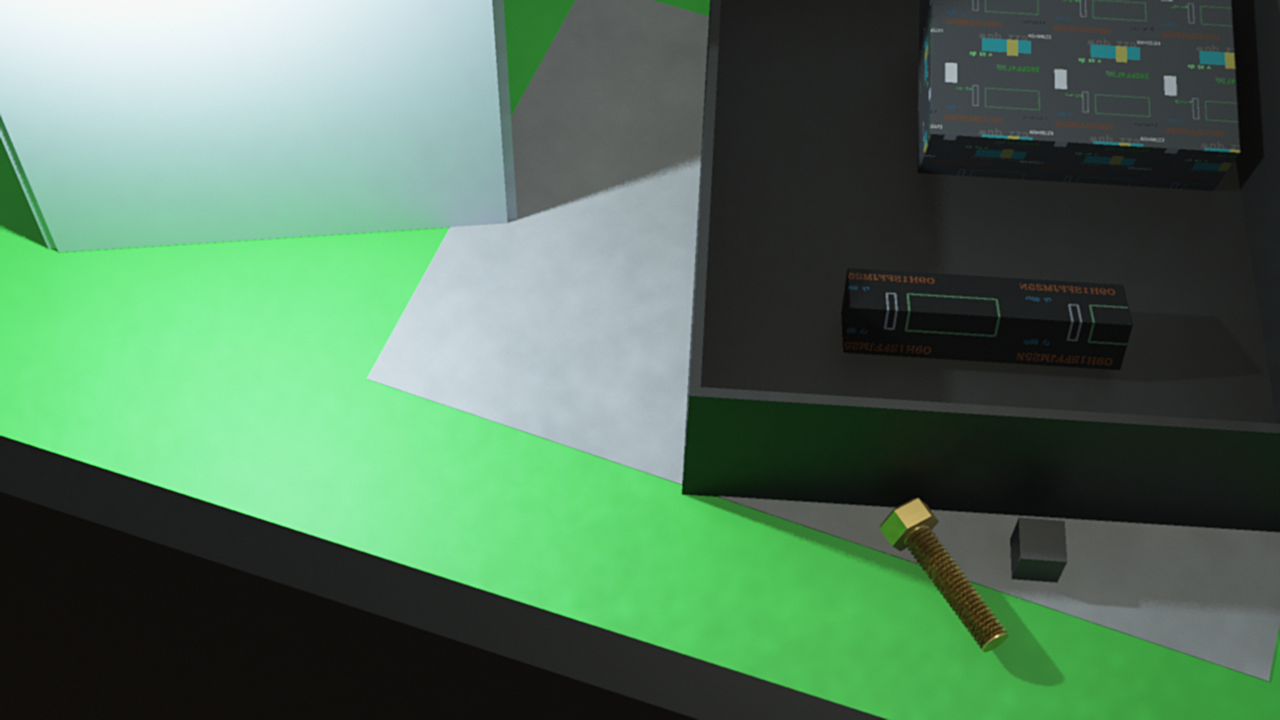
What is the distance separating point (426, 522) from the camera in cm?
114.0

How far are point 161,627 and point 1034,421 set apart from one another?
1.864 feet

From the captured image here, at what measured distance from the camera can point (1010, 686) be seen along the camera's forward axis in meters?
1.086

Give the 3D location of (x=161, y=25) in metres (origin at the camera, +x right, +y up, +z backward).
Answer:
(-0.289, 0.202, -1.079)

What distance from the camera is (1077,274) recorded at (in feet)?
4.117

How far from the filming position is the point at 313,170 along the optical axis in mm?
1204

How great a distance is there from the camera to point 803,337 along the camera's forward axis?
1.221 metres

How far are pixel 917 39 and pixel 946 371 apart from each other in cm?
30.6

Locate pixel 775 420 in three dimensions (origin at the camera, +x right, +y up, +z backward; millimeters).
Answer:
(81, -36, -1072)

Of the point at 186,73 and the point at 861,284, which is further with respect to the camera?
the point at 861,284

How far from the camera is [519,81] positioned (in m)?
1.349

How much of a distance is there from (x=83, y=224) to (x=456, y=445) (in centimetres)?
30.8

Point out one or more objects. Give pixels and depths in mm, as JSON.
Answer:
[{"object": "box", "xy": [985, 319], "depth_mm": 1175}, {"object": "bolt", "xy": [942, 570], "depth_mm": 1103}]

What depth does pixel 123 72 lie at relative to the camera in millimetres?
1109

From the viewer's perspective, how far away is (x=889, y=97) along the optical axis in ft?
4.406

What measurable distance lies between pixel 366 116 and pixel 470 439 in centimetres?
22.2

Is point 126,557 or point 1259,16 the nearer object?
point 126,557

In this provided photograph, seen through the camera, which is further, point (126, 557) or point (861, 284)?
point (861, 284)
